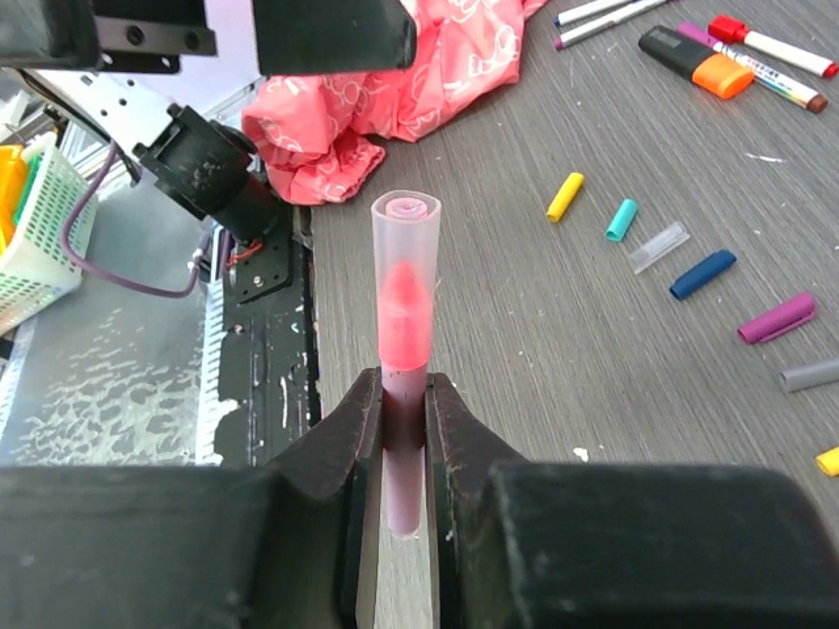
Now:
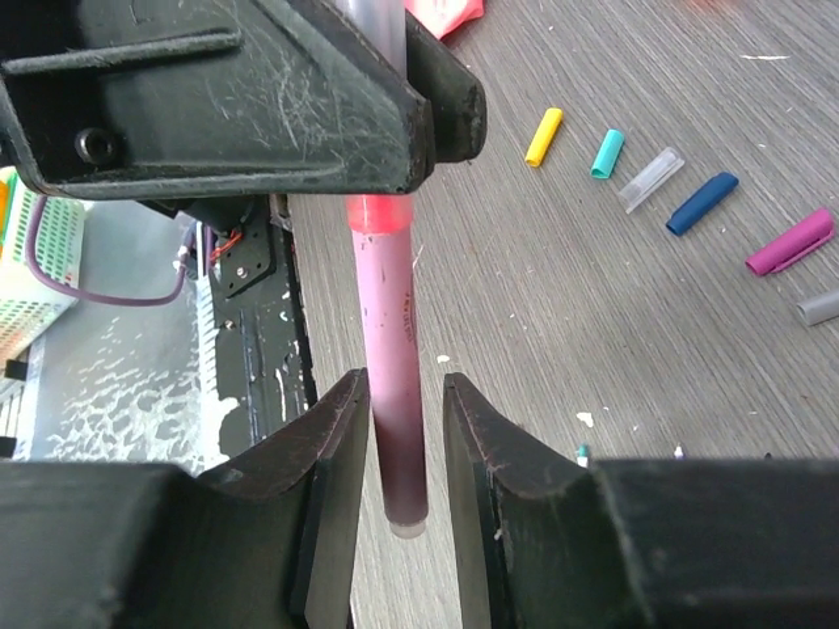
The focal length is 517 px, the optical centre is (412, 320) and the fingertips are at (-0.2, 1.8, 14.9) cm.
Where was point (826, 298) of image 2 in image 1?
[805, 369]
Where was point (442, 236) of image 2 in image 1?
[460, 273]
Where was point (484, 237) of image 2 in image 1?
[500, 279]
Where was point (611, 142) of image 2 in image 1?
[626, 210]
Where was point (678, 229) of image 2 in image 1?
[679, 294]
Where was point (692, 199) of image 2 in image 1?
[694, 270]
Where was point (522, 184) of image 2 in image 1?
[540, 235]
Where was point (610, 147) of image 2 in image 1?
[624, 214]
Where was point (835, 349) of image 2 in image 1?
[810, 415]
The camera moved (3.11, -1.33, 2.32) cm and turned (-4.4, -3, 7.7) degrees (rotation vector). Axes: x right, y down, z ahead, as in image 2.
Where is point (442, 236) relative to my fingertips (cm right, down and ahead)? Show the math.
In image 1: (460, 273)
Lens distortion: small
With the camera's turn undone = (460, 273) rotated by (4.4, 3, -7.7) degrees = (478, 224)
Parallax in x = 478 - 442 = 36 px
Pixels from centre = 478 - 412 = 66 px
Depth = (focal length × move right - pixels from centre × move ahead) / parallax = (517 × 3.11 - 66 × 2.32) / 36 = (1607.87 - 153.12) / 36 = 1454.75 / 36 = 40.4 cm
Right of the camera = (x - centre x) × depth / focal length = (442 - 412) × 40.4 / 517 = 2.3 cm
Down from the camera = (y - centre y) × depth / focal length = (236 - 320) × 40.4 / 517 = -6.6 cm
From the fingertips = (right, down, depth) - fingertips = (2.3, -6.6, 40.4) - (-0.2, 1.8, 14.9) = (2.5, -8.4, 25.5) cm
Between the fingers? no
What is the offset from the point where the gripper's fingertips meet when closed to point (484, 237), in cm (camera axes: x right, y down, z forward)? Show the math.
In image 1: (500, 279)
Lens distortion: small
With the camera's turn undone = (500, 279) rotated by (4.4, 3, -7.7) degrees = (520, 225)
Parallax in x = 520 - 484 = 36 px
Pixels from centre = 520 - 412 = 108 px
Depth = (focal length × move right - pixels from centre × move ahead) / parallax = (517 × 3.11 - 108 × 2.32) / 36 = (1607.87 - 250.56) / 36 = 1357.31 / 36 = 37.7 cm
Right of the camera = (x - centre x) × depth / focal length = (484 - 412) × 37.7 / 517 = 5.3 cm
Down from the camera = (y - centre y) × depth / focal length = (237 - 320) × 37.7 / 517 = -6.1 cm
From the fingertips = (right, down, depth) - fingertips = (5.3, -6.1, 37.7) - (-0.2, 1.8, 14.9) = (5.5, -7.9, 22.8) cm
Between the fingers? no
